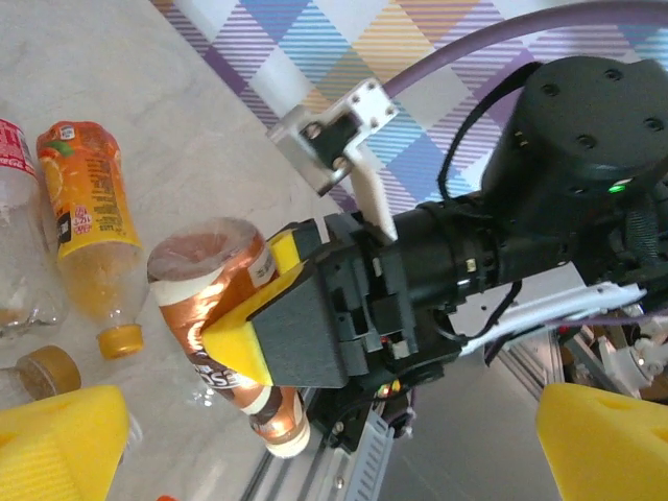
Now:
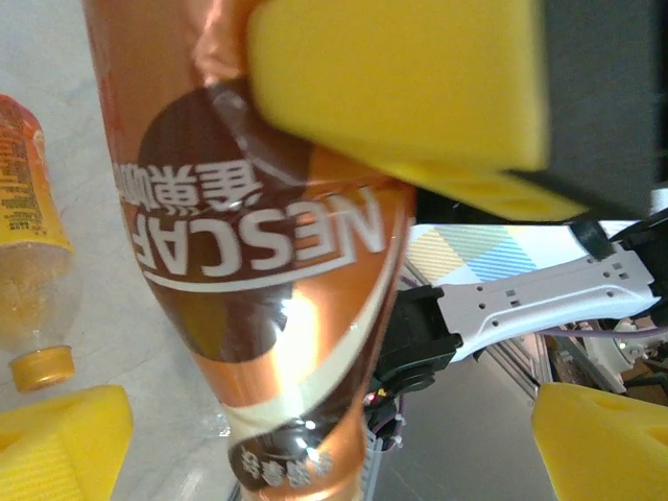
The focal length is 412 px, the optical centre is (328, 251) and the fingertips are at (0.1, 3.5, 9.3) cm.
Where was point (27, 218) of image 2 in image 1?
[112, 222]
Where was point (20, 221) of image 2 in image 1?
[107, 224]
